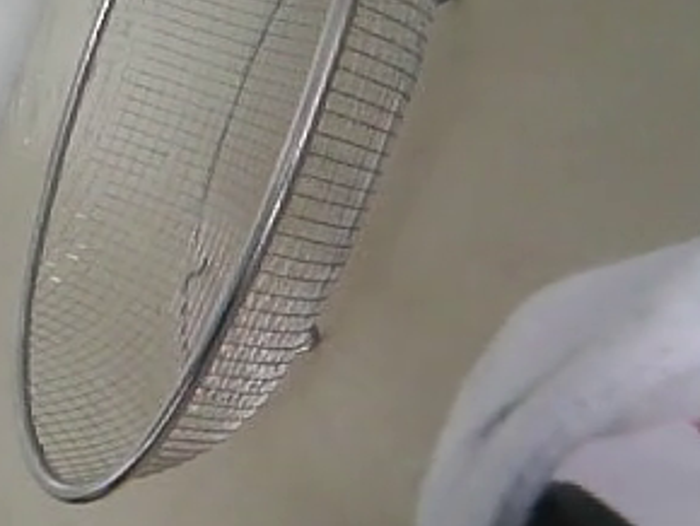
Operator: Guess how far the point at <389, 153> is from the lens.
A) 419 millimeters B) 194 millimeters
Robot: A) 419 millimeters
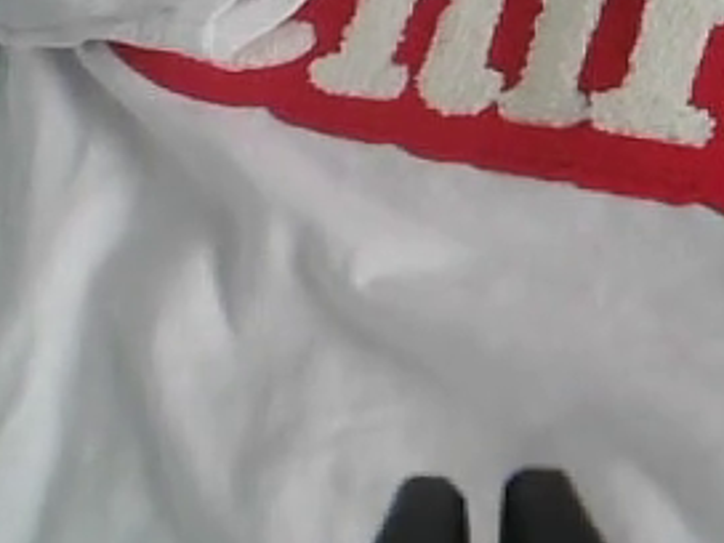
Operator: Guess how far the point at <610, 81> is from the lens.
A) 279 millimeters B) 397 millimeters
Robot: A) 279 millimeters
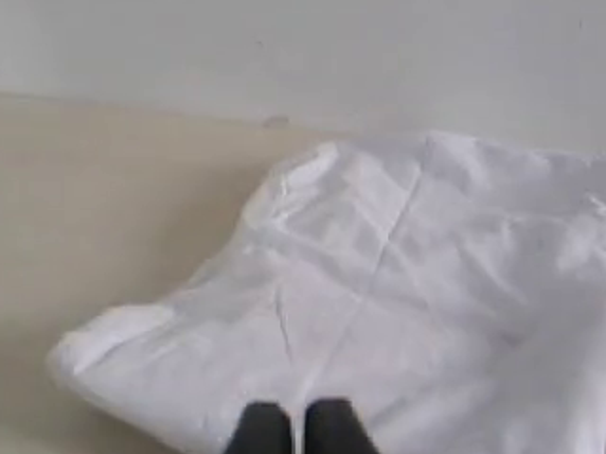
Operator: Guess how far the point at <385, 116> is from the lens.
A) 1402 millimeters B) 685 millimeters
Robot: B) 685 millimeters
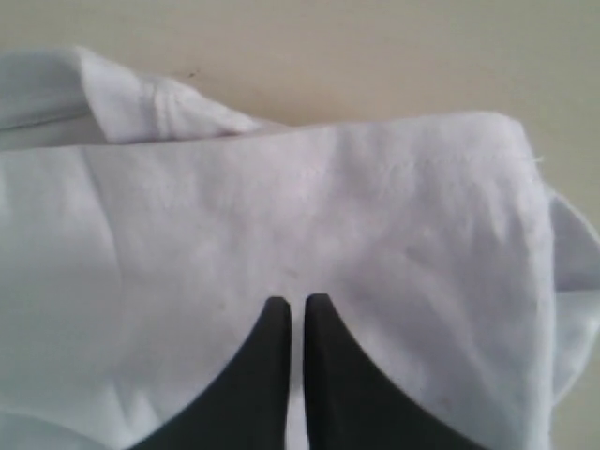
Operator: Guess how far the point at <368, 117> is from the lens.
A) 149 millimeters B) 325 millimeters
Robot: A) 149 millimeters
